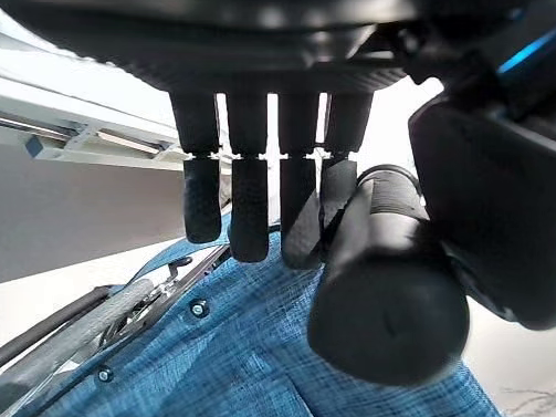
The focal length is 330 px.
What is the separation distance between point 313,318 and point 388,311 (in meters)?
0.016

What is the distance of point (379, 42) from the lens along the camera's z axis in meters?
0.067

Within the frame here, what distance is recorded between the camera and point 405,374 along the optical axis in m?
0.069

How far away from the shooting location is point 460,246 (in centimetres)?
6.8

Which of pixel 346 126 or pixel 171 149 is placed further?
pixel 171 149

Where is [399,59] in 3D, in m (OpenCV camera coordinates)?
(0.024, -0.030, 0.066)

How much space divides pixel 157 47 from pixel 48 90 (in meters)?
0.344

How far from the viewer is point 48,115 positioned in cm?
33.7

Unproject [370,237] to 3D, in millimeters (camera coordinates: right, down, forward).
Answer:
(21, 6, 74)

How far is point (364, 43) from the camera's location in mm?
67

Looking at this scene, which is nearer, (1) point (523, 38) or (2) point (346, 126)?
(1) point (523, 38)

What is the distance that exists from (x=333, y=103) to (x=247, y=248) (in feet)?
0.186

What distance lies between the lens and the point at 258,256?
0.401 ft

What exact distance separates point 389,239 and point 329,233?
0.113 feet

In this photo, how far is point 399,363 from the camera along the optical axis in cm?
6.9

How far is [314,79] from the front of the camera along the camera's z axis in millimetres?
81

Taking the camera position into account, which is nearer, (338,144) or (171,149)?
(338,144)

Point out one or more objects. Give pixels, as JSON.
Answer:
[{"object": "black handle grip", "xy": [386, 287]}]
